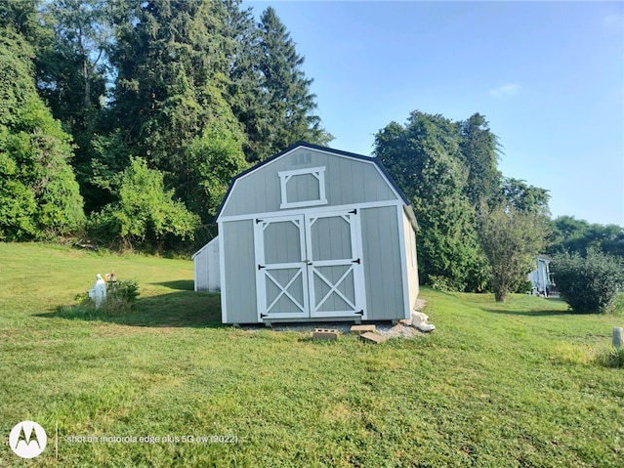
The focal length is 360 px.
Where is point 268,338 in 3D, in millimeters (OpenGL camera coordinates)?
(-776, -1848, -6354)

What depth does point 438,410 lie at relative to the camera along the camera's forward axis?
11.4 ft

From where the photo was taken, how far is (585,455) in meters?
2.75

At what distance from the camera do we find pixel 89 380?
416 cm

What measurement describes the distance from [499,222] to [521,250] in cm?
150

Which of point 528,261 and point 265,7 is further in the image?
point 265,7

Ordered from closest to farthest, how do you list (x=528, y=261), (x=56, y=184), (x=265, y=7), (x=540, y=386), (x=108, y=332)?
(x=540, y=386), (x=108, y=332), (x=528, y=261), (x=56, y=184), (x=265, y=7)

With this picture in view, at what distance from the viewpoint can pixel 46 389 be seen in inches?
153

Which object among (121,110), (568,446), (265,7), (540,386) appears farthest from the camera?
(265,7)

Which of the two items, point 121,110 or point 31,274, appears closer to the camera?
point 31,274

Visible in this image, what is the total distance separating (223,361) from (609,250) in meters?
49.6

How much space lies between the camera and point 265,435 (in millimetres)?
3031

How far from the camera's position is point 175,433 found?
10.0ft

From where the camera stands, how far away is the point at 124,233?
18989mm

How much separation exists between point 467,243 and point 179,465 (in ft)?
69.3

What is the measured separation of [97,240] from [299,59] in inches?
923

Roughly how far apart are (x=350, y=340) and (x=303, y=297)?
151 cm

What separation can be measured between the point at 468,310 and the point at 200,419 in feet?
30.2

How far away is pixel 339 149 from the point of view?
7.22 metres

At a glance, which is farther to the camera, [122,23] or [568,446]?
[122,23]

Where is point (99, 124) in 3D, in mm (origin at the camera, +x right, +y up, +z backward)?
(-14471, 7436, -24422)

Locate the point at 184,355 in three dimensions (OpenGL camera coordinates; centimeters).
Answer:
(-189, -179, -530)

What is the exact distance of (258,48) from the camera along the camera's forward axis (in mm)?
31715
